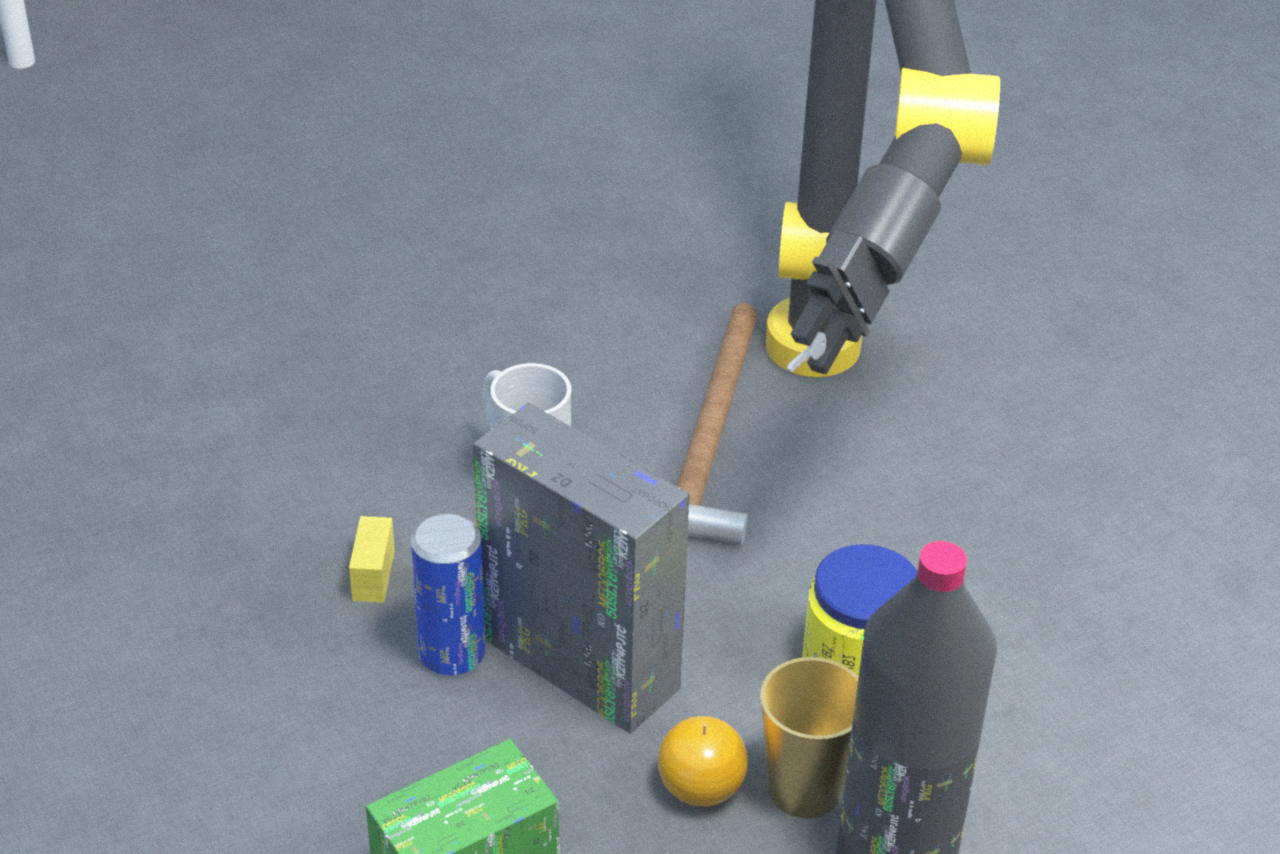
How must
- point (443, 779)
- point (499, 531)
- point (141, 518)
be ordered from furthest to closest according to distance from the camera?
point (141, 518), point (499, 531), point (443, 779)

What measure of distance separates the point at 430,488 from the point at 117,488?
0.884 feet

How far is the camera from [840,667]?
5.207 feet

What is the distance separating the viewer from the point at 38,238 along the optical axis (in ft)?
7.000

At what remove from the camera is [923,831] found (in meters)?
1.497

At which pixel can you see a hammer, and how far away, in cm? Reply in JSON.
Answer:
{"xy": [712, 433], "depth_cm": 190.0}

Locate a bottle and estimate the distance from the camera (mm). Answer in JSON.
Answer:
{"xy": [918, 714], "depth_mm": 1417}

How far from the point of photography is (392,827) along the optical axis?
1.501 m

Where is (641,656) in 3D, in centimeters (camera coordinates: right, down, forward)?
(0.1, 17.2, 162.4)

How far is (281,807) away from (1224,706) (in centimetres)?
73.6

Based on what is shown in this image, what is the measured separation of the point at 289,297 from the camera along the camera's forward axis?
6.794 feet

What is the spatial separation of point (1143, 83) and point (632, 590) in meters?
1.109

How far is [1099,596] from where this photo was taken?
5.880 ft

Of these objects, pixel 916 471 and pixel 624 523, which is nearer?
pixel 624 523

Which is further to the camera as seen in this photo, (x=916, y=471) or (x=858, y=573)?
(x=916, y=471)

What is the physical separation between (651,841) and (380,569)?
0.327 metres

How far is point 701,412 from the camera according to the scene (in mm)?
1924

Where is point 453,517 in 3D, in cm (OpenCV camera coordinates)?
(-14.3, 6.9, 165.5)

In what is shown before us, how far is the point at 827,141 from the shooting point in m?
1.868
